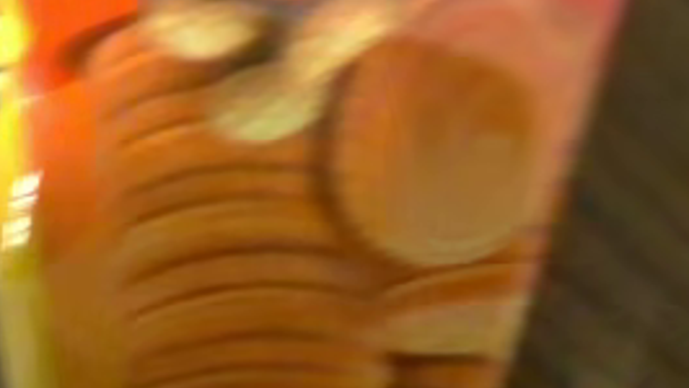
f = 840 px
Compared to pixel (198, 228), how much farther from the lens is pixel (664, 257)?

4.3 cm

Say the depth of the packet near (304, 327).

6.2 cm

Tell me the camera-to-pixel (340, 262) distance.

6.2 cm

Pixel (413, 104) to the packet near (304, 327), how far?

1.8 cm

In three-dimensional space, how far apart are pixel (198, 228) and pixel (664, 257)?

6.5 cm

